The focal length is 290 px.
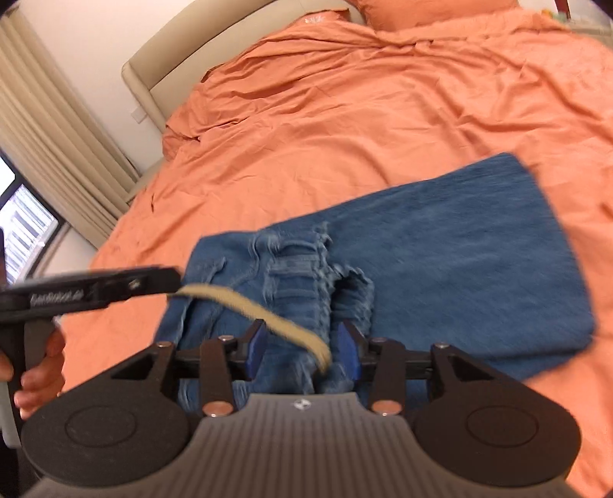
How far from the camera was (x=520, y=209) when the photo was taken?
0.719 ft

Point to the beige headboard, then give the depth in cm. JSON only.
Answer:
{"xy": [161, 61], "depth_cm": 114.6}

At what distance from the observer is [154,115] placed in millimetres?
1359

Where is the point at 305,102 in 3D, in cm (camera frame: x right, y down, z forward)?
(0.0, -39.8, 66.0)

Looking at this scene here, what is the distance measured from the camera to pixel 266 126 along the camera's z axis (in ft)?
2.228

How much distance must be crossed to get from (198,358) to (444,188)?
11.65 inches

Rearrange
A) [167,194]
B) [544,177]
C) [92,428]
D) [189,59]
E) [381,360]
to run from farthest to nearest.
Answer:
1. [189,59]
2. [167,194]
3. [544,177]
4. [381,360]
5. [92,428]

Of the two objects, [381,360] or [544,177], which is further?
[544,177]

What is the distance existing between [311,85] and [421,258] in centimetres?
68.0

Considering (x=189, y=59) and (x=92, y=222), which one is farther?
(x=92, y=222)

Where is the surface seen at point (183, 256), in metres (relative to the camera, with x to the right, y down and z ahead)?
(-0.219, -0.002, 0.478)

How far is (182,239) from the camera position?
52.3cm

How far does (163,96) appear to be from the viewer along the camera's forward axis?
1294 mm

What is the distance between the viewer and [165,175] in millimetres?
920

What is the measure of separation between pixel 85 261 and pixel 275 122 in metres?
1.583

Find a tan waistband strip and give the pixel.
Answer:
(268, 312)

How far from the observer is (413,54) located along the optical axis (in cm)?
59.3

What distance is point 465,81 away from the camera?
39.0 cm

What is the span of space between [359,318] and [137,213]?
0.907m
